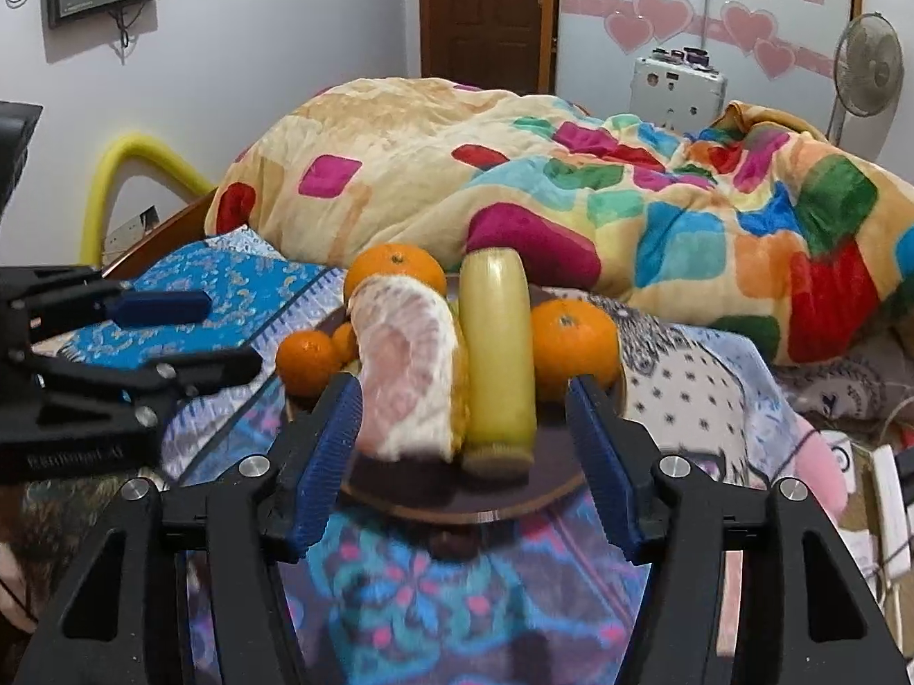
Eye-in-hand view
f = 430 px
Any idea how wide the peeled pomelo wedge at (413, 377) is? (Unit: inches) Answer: 1.9 inches
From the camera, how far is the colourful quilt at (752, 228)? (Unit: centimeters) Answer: 48.5 centimeters
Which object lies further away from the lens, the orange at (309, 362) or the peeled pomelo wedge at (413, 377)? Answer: the orange
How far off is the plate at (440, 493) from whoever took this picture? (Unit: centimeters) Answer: 18.0 centimeters
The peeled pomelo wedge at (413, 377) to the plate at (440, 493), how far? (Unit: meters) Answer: 0.060 meters
